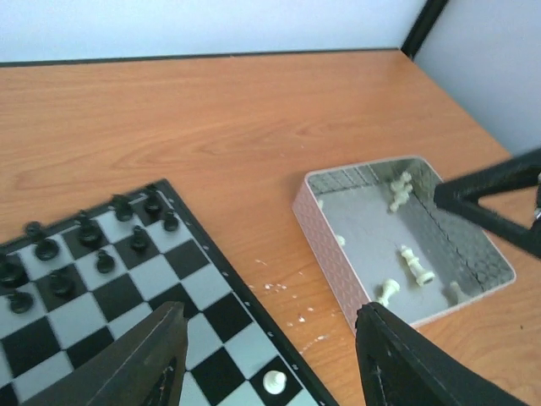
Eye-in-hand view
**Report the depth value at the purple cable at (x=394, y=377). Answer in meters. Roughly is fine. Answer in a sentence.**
I don't see any purple cable in this image.

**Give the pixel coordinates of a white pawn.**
(x=272, y=383)

